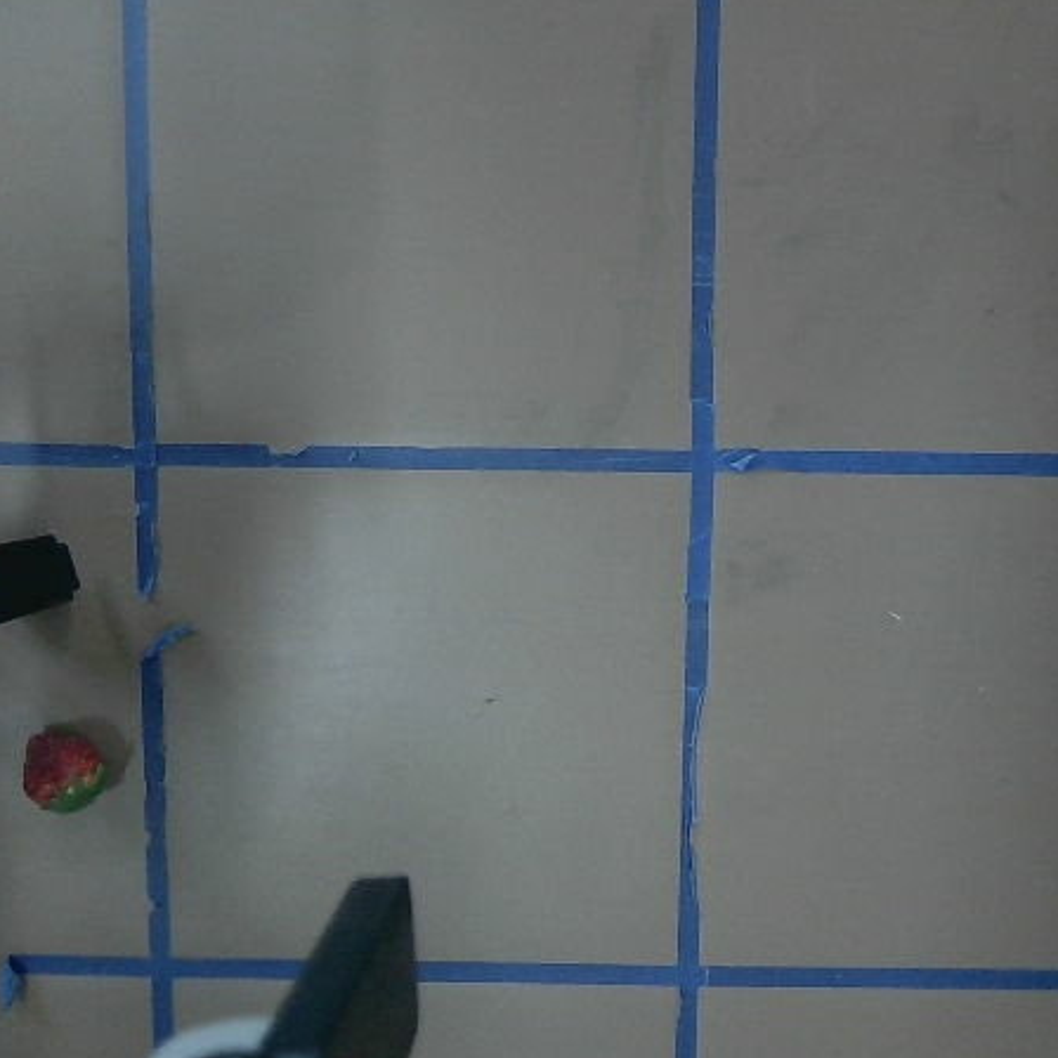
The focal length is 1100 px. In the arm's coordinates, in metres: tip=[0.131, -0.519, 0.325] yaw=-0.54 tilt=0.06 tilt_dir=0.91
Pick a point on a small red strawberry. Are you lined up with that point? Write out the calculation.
Small red strawberry: at (64, 763)
Where the gripper would land: (688, 600)
Error right in the image ≈ -0.272 m
Error up in the image ≈ -0.062 m
Image right, in the arm's axes = (cos(yaw), sin(yaw)) = (cos(-0.54), sin(-0.54)) = (0.858, -0.514)
Image up, in the arm's axes = (-sin(yaw), cos(yaw)) = (0.514, 0.858)
Move = error right × image right + error up × image up = -0.272 × (0.858, -0.514) + (-0.062) × (0.514, 0.858) = (-0.265, 0.087) m
New position = tip + move = (0.131, -0.519) + (-0.265, 0.087) = (-0.134, -0.432) m
Length of the move = √((-0.265)² + 0.087²) = 0.279 m
Lined up (within 0.02 m)? 0.279 ≥ 0.02, so no
